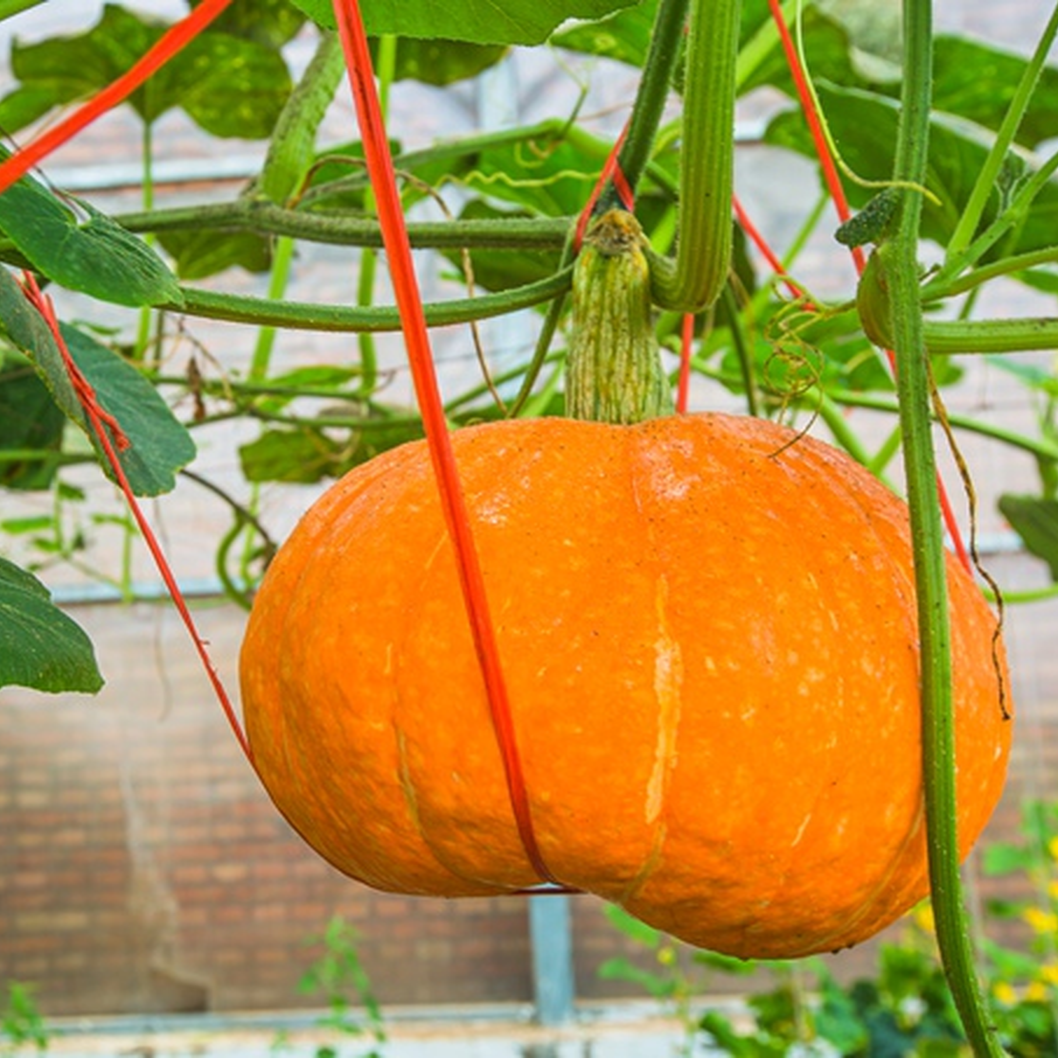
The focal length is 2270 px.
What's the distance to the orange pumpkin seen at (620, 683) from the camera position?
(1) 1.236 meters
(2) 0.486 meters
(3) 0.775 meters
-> 3
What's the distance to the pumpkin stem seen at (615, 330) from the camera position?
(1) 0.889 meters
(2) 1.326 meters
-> 1
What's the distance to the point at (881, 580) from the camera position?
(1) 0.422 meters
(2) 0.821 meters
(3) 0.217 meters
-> 2
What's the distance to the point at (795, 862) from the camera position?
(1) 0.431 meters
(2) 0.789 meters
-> 2
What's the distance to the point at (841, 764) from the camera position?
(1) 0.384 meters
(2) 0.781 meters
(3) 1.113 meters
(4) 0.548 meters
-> 2
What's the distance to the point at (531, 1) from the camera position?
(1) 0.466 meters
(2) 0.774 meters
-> 2
